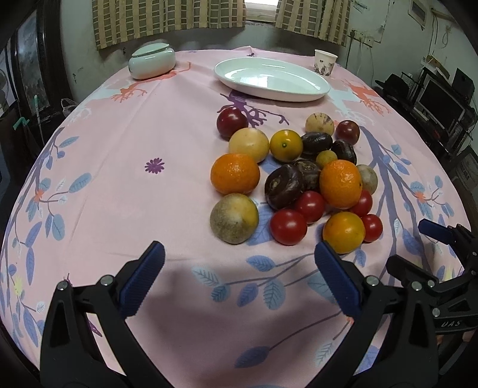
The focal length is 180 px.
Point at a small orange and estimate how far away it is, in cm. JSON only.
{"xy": [234, 173], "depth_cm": 15.7}
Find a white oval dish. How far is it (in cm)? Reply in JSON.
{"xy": [268, 78], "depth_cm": 37.3}
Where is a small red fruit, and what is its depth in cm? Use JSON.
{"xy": [231, 120], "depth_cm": 21.2}
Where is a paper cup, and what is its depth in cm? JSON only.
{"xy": [324, 64], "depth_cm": 39.9}
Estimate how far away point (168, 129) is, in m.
0.24
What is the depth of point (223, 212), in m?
0.14
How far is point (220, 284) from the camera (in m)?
0.13
